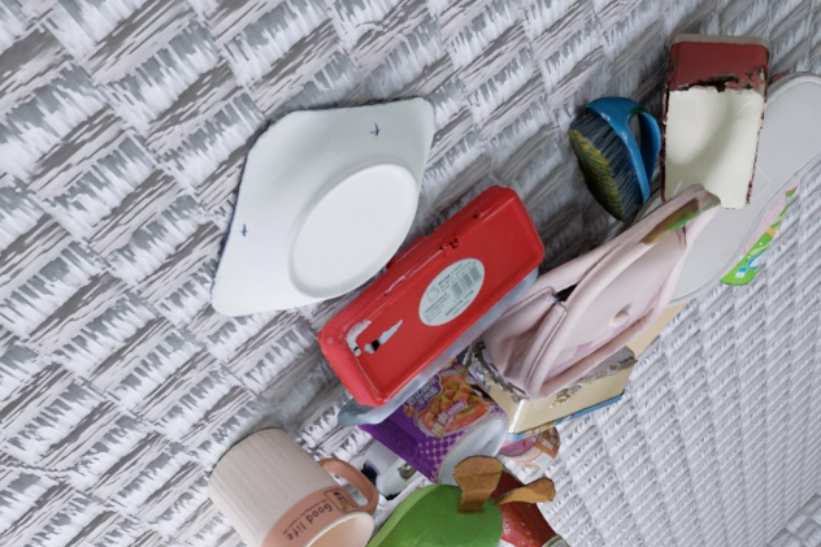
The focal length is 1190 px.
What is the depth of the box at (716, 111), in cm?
103.3
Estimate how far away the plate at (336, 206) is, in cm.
79.2
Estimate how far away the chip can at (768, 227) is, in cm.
126.2
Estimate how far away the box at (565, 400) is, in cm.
114.6
